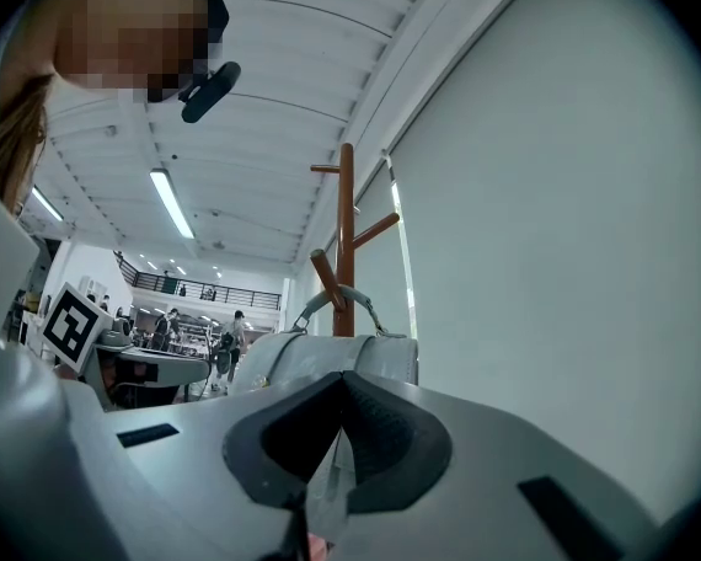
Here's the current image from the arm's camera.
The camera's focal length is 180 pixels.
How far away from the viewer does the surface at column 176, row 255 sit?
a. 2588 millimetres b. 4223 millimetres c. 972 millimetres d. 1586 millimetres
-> a
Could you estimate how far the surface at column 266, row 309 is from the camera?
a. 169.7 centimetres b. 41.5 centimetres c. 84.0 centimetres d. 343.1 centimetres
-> d
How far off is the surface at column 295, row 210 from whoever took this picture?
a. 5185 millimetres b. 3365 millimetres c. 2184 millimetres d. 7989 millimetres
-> c
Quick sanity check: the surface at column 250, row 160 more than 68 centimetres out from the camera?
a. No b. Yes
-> b
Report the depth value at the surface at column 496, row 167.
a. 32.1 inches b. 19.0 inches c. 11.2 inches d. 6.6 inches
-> b
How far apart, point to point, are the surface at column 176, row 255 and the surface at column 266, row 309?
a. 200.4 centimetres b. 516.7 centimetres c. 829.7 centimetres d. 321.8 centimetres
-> a
